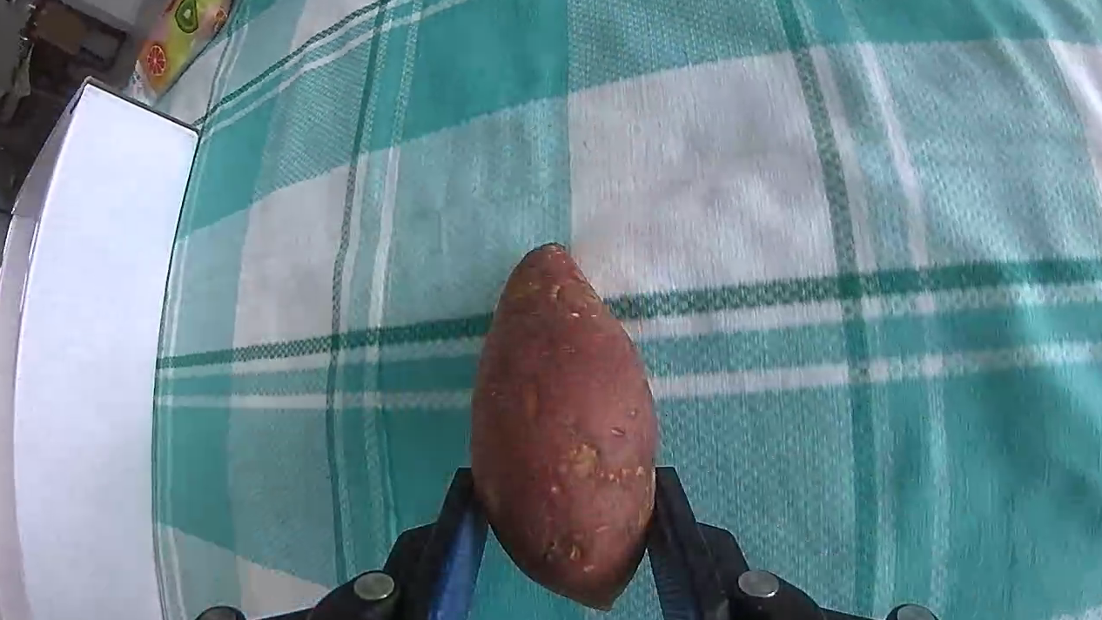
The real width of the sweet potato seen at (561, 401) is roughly 1.5 in.
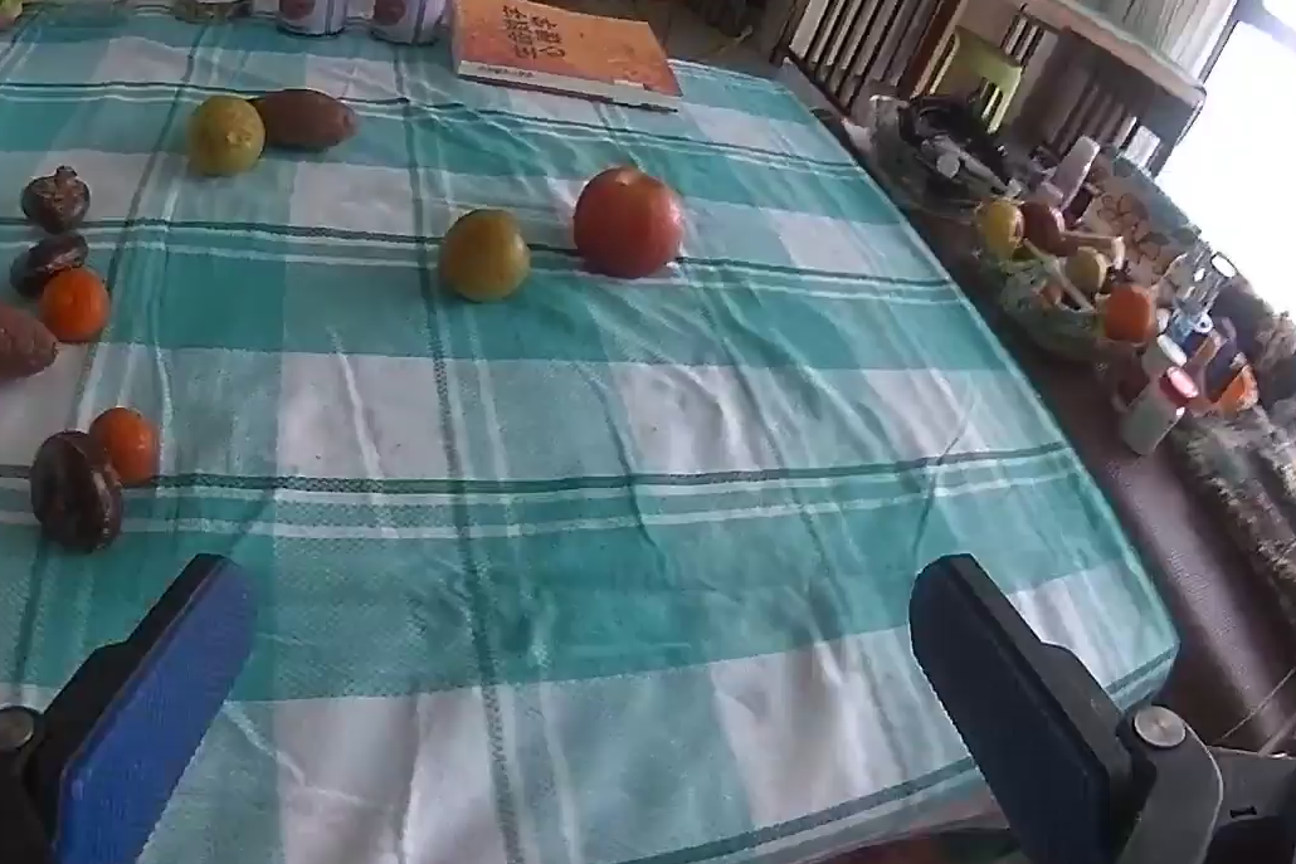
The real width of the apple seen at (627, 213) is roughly 2.6 in.
